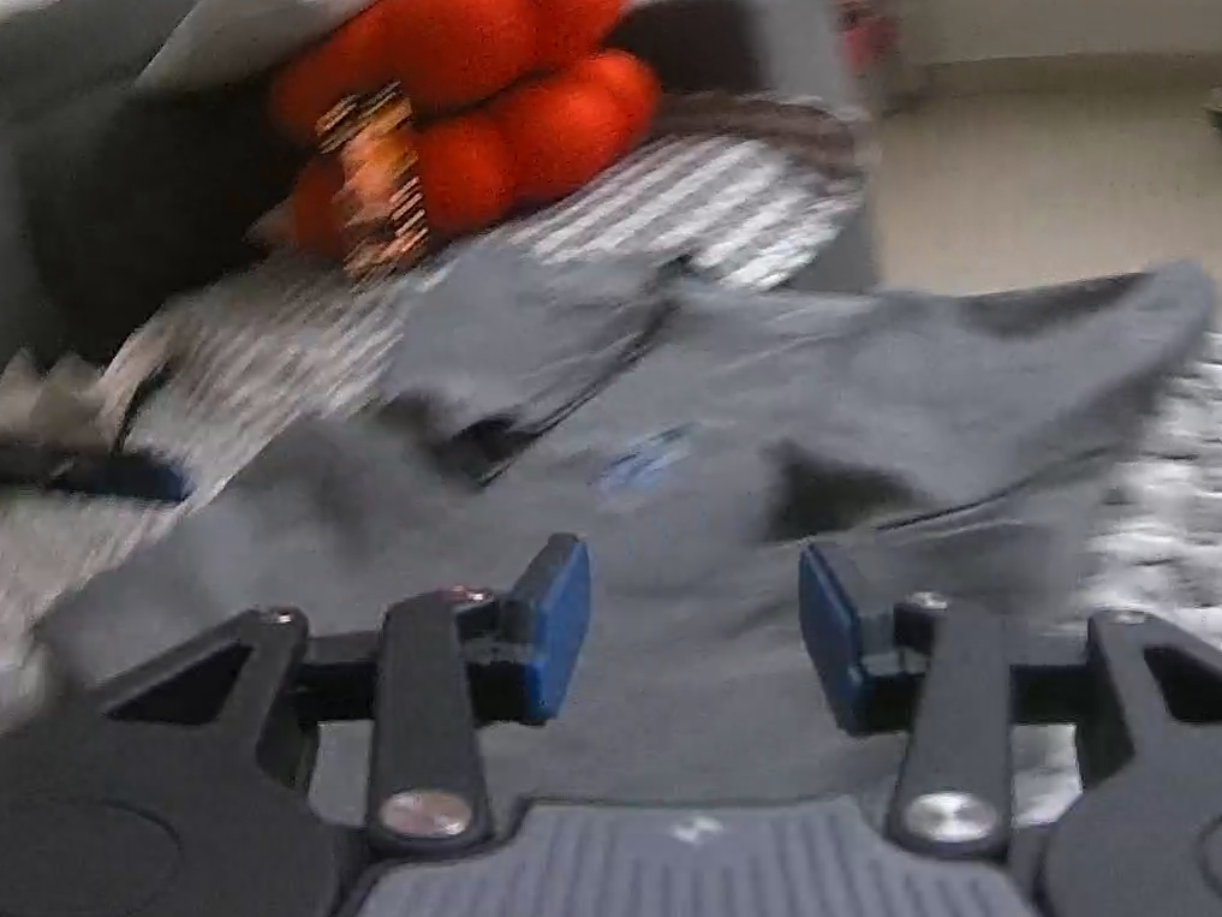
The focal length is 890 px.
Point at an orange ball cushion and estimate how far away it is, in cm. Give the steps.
Position in the image: (465, 171)
Edges: (421, 185), (512, 162)
Apparent size = sqrt((512 - 421)^2 + (185 - 162)^2) = 94 px
Physical size ≈ 7.9 cm
Distance = focal length * physical size / apparent size = 890 * 7.9 / 94 = 74.8 cm
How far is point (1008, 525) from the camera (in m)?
0.233
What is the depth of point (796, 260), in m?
0.727
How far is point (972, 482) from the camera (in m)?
0.261
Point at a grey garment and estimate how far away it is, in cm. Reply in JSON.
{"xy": [672, 420], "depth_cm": 36.9}
